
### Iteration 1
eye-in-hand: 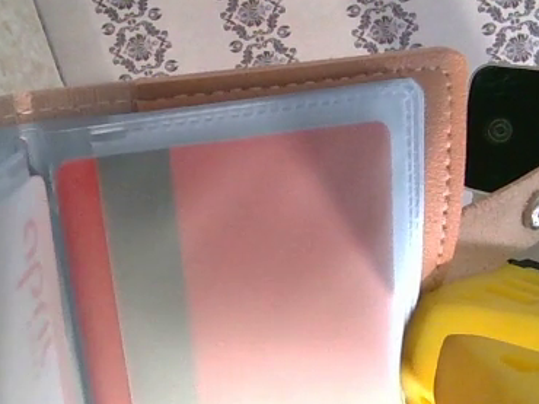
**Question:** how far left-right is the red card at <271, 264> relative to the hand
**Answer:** 0.8 centimeters to the right

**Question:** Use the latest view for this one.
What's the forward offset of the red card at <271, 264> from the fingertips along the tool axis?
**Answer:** approx. 1.1 centimeters


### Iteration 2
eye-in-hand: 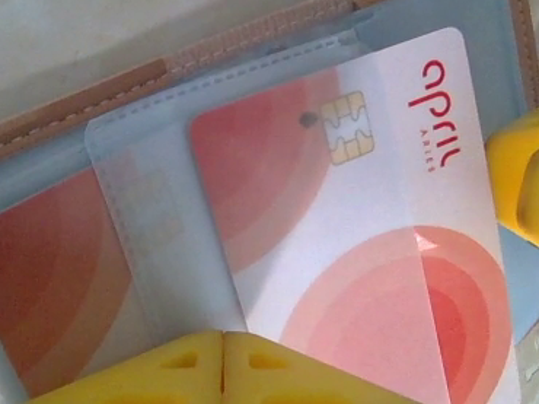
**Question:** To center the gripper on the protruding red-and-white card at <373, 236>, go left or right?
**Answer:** right

